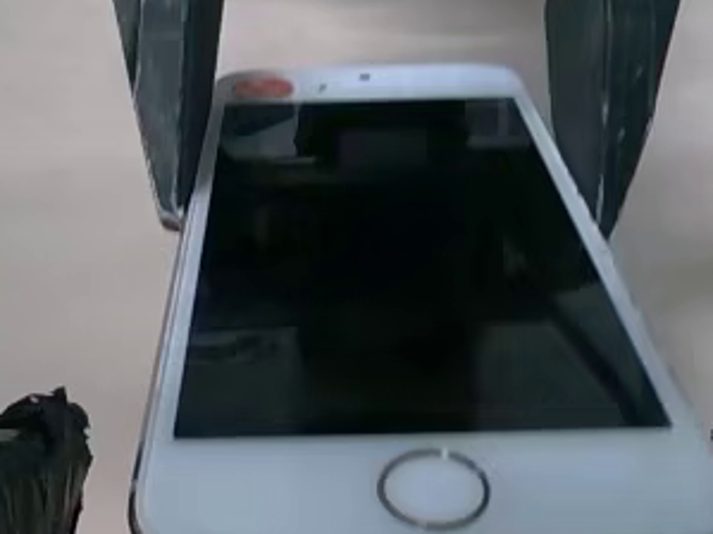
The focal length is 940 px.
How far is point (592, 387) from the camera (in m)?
0.11
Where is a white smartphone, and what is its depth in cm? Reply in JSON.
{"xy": [416, 401], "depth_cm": 10.7}
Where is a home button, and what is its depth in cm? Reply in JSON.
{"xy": [437, 489], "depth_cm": 9.6}
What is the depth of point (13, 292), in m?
0.19
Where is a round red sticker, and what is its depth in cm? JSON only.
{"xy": [261, 84], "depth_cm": 16.5}
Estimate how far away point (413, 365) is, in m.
0.11
